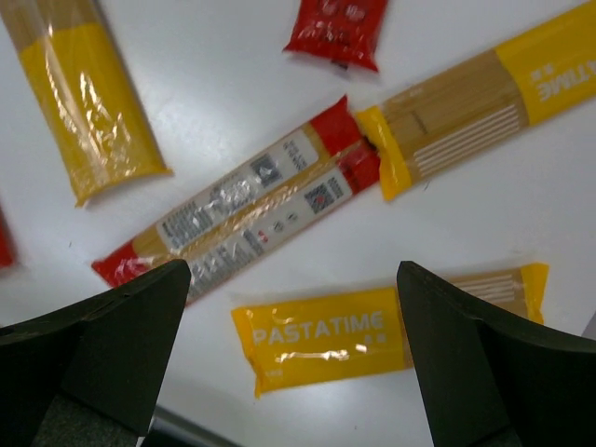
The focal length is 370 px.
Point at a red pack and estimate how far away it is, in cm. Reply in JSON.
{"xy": [336, 30], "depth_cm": 33.3}
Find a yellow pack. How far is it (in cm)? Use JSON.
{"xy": [458, 114], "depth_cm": 34.8}
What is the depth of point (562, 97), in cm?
35.2
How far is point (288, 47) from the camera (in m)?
0.341
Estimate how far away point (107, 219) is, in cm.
36.1
